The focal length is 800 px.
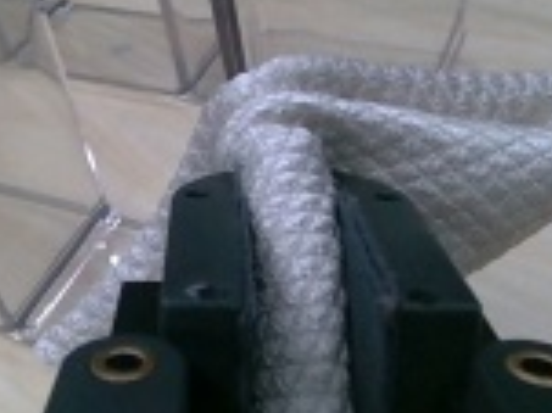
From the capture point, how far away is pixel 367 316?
0.080 metres

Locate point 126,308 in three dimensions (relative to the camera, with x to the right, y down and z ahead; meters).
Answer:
(-0.017, 0.012, 0.091)

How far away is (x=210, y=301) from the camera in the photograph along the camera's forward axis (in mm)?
75

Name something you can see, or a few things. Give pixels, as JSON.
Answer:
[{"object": "folded white cloth", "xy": [382, 169]}]

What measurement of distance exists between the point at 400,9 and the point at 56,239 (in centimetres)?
14.6

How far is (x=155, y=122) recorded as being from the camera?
260 millimetres

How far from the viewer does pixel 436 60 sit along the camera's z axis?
263 mm

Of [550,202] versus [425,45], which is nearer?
[550,202]

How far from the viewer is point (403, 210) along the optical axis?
3.69 inches

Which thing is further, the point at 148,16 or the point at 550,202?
the point at 148,16

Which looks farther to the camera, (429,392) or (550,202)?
(550,202)

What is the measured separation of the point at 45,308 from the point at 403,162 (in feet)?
0.429

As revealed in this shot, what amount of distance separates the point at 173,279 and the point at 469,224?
5.9cm

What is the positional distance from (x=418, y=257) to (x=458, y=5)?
21.7 cm

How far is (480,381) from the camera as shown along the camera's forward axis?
7.0cm

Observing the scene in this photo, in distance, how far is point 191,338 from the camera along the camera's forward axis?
7.5 centimetres

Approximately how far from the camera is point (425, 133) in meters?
0.114

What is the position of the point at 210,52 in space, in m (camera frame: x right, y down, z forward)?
(-0.024, -0.055, 0.282)
